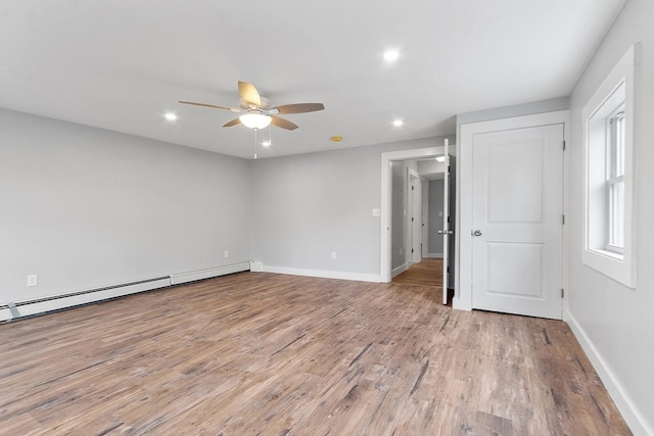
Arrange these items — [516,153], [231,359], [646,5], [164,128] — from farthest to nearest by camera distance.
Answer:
1. [164,128]
2. [516,153]
3. [231,359]
4. [646,5]

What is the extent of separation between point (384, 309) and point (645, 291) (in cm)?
250

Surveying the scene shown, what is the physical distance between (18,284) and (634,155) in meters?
5.63

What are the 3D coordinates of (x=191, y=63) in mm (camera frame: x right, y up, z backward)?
(-1087, 1239, -2465)

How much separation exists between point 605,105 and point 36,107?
537 cm

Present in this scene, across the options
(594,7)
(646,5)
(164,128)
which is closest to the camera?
(646,5)

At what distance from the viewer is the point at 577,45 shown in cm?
224

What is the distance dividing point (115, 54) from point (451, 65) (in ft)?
8.63

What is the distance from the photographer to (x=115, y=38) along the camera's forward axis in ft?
6.95

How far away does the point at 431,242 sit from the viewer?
912 cm

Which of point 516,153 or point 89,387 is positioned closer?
point 89,387

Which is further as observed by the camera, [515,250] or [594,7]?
[515,250]

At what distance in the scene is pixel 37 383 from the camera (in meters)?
2.10

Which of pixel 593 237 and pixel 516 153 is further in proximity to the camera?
pixel 516 153

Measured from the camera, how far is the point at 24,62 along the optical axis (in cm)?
244

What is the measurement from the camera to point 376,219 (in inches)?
210

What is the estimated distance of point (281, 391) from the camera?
198 cm

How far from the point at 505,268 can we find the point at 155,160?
520cm

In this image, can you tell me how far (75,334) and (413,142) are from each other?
4.95 m

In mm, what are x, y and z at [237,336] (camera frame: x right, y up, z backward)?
(-847, -1122, -2906)

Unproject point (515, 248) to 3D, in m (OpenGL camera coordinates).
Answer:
(2.12, -0.35, -3.46)

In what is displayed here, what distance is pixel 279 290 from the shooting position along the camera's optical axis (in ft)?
15.6

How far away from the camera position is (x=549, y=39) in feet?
7.08
